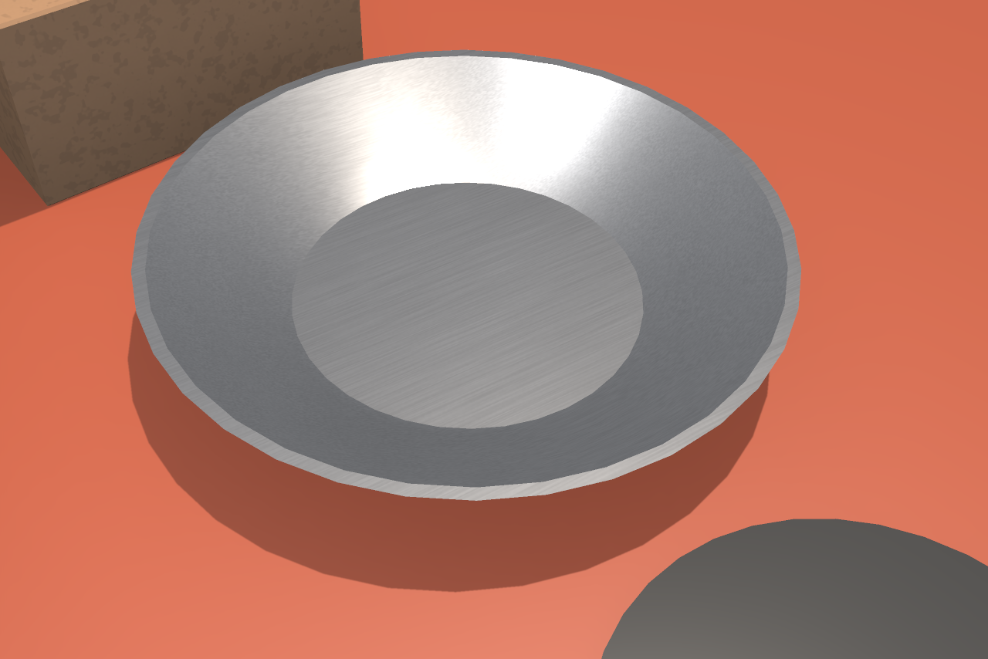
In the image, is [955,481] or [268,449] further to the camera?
[955,481]

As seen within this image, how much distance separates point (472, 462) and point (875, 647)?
0.084 m

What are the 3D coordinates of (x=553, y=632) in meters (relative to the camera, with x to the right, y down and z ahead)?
(0.011, 0.058, 0.224)

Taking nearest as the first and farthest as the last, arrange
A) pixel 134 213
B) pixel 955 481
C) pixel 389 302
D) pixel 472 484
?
pixel 472 484
pixel 955 481
pixel 389 302
pixel 134 213

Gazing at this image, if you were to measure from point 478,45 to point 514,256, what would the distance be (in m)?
0.103

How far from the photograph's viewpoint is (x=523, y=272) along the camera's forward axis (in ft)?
0.946

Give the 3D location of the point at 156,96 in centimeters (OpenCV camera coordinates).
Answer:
(-8.9, -6.1, 30.8)

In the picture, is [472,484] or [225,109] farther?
[225,109]

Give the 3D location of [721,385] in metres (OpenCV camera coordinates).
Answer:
(0.047, 0.012, 0.242)

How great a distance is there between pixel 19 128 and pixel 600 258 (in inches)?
5.82

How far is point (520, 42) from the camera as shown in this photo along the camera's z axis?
1.207 ft

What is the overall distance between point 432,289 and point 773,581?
10.6 centimetres

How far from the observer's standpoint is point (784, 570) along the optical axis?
0.757 ft

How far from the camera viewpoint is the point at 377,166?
31.0 centimetres

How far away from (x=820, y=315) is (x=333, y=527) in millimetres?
129

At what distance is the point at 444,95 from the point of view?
0.317 metres

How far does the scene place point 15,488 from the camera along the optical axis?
0.245 meters

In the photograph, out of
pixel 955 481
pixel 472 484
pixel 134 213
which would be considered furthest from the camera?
pixel 134 213

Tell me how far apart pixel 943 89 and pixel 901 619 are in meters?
0.193

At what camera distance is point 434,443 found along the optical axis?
24.5 cm

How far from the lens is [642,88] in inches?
12.23

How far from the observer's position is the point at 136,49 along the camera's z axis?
0.970ft
